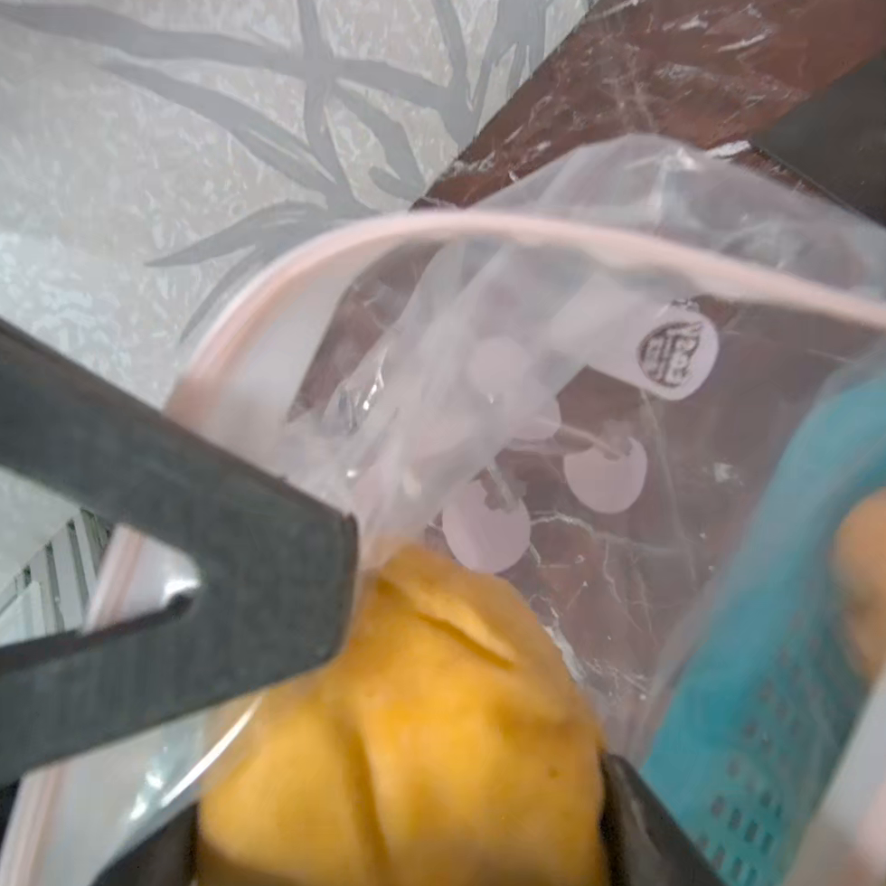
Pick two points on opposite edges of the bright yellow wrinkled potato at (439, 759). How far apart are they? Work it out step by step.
Physical span ≈ 4.5 cm
Edge pixels: (240, 759), (598, 759)
Span in pixels = 598 - 240 = 358 px
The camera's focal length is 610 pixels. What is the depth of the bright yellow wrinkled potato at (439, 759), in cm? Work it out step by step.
Distance = focal length · physical span / span in pixels = 610 · 4.5 / 358 = 7.7 cm
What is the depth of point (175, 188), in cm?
52.6
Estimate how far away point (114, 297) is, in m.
0.539
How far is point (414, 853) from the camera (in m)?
0.071
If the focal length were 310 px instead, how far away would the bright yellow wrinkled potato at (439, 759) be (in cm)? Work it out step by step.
Distance = focal length · physical span / span in pixels = 310 · 4.5 / 358 = 3.9 cm
